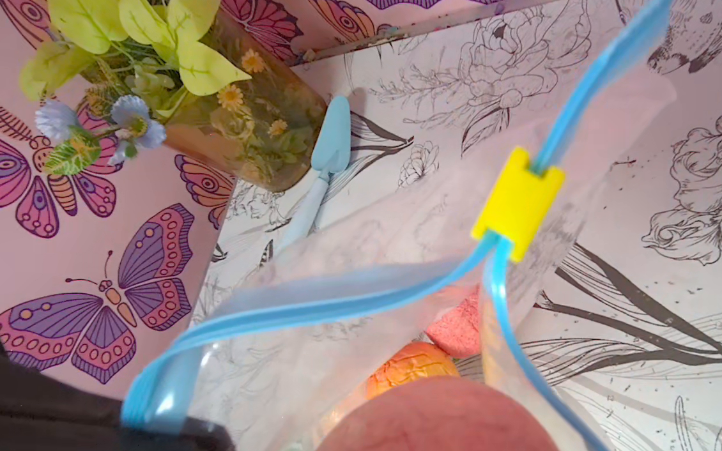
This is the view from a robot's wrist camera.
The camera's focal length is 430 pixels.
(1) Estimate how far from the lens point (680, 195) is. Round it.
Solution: 27 cm.
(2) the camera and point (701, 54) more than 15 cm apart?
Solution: Yes.
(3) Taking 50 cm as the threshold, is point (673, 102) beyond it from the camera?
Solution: No.
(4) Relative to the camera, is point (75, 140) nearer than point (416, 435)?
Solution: No.
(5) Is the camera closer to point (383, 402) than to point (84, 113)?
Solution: Yes.
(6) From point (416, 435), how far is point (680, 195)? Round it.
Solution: 29 cm.
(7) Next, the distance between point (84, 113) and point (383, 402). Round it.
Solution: 52 cm.
